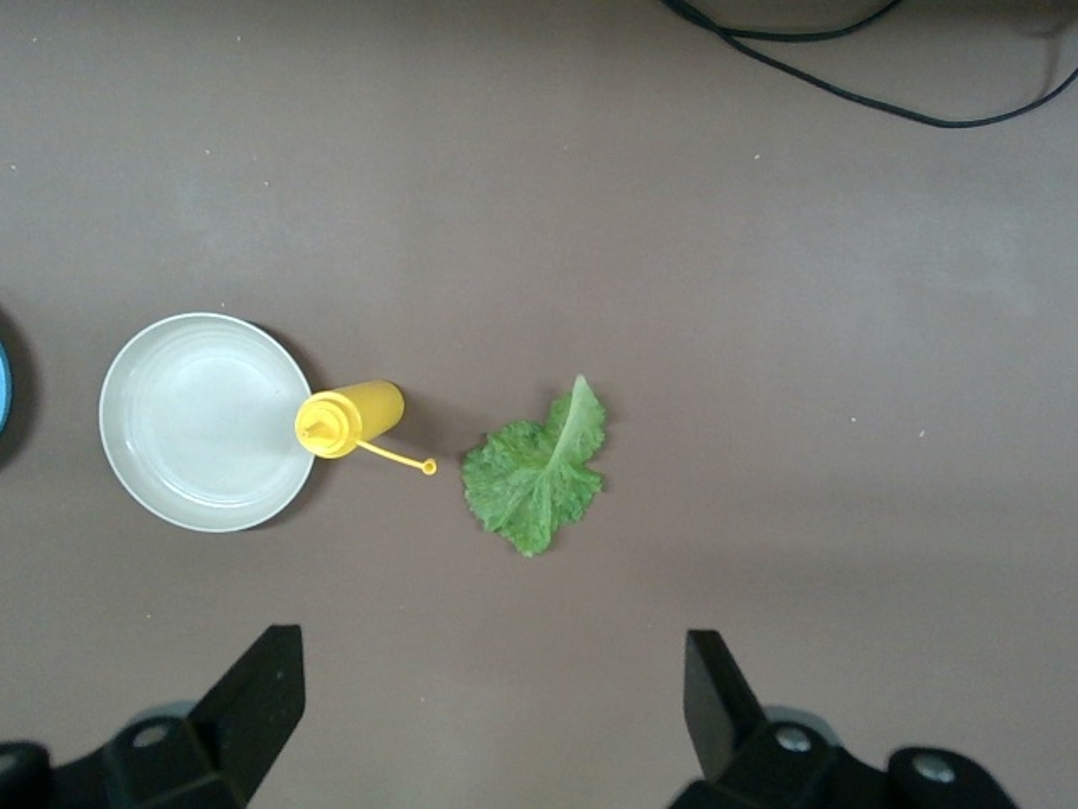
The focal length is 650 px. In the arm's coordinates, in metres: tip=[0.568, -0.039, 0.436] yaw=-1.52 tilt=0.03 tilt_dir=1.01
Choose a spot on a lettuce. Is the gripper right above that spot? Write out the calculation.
Lettuce: pixel (539, 472)
Spot straight below the gripper: (539, 426)
Offset right in the image ≈ 0.000 m
Offset up in the image ≈ -0.041 m
Image right, in the arm's axes = (cos(yaw), sin(yaw)) = (cos(-1.52), sin(-1.52)) = (0.051, -0.999)
Image up, in the arm's axes = (-sin(yaw), cos(yaw)) = (0.999, 0.051)
Move = offset right × image right + offset up × image up = 0.000 × (0.051, -0.999) + (-0.041) × (0.999, 0.051) = (-0.041, -0.002) m
New position = tip + move = (0.568, -0.039) + (-0.041, -0.002) = (0.527, -0.041) m
Distance to move = √((-0.041)² + (-0.002)²) = 0.041 m
Lined up (within 0.02 m)? 0.041 ≥ 0.02, so no
